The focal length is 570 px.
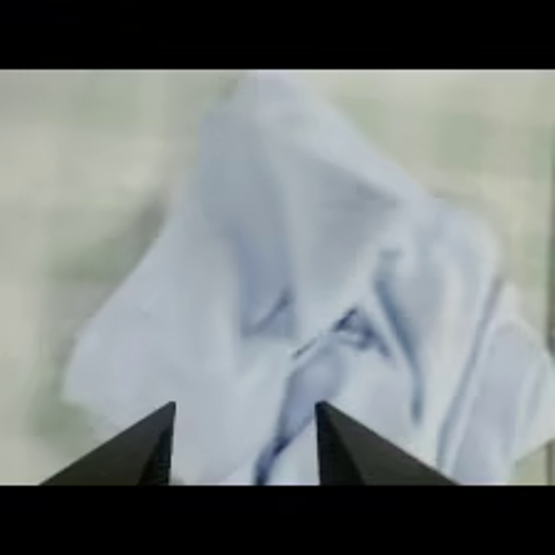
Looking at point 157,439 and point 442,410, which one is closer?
point 157,439

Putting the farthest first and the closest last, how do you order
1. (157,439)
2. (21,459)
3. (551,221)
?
(551,221)
(21,459)
(157,439)

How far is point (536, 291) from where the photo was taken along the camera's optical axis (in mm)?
404

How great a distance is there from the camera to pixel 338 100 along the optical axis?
0.369 m

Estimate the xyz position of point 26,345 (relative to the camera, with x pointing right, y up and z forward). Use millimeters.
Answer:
(-115, -20, 303)

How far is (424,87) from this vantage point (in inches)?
15.23

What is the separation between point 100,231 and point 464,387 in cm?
25.0

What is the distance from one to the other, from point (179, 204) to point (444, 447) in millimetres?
227

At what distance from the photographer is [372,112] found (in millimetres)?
376

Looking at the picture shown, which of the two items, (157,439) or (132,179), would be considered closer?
(157,439)

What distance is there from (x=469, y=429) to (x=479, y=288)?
0.094 m

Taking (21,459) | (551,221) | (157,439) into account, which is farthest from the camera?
(551,221)

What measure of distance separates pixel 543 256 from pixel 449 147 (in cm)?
10.5

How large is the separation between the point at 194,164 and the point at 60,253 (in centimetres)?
9.3

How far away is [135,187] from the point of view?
12.64 inches

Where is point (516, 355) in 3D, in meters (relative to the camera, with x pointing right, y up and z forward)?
(0.188, -0.032, 0.388)

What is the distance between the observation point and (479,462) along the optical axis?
1.219 feet

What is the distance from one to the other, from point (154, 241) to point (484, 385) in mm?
235

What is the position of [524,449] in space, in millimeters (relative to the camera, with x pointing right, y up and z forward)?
(190, -95, 384)

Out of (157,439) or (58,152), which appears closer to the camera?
(157,439)

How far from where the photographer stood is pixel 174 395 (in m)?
0.316

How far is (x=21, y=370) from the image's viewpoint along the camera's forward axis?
302mm

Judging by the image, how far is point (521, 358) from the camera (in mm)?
389
